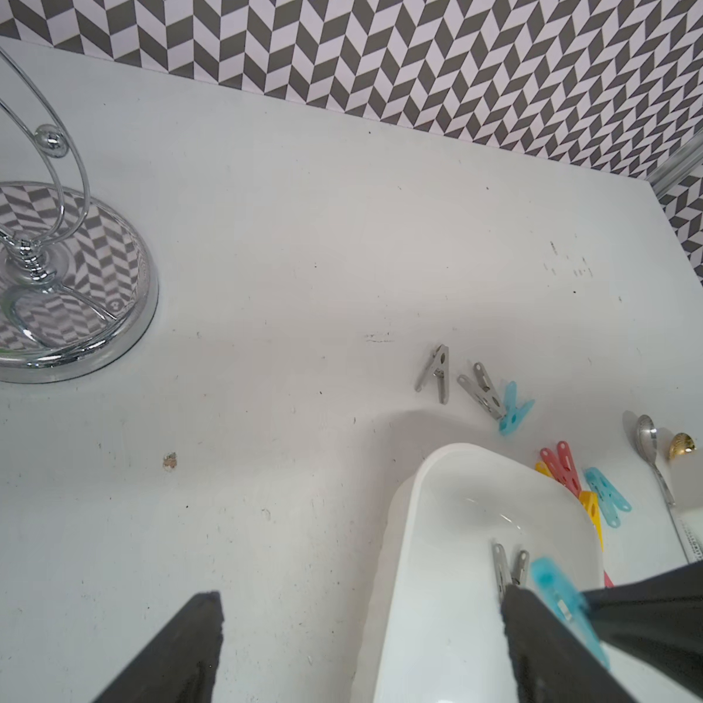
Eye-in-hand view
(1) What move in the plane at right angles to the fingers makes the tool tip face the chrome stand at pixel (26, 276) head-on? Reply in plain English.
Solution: Approximately 22.5 cm left and 2.1 cm up.
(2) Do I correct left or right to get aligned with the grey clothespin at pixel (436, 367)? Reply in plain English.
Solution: The grey clothespin at pixel (436, 367)? right.
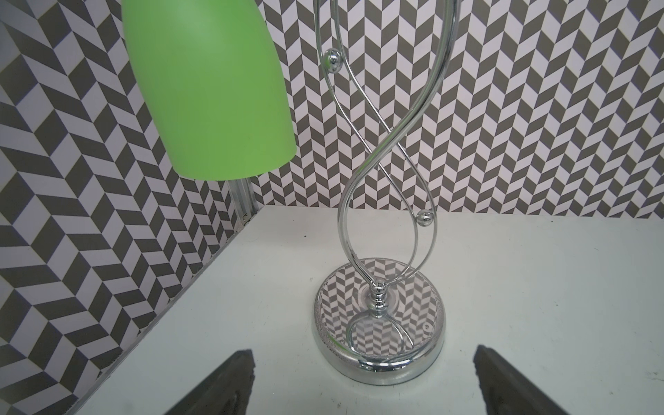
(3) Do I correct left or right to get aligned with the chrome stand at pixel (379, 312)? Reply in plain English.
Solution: The chrome stand at pixel (379, 312)? right.
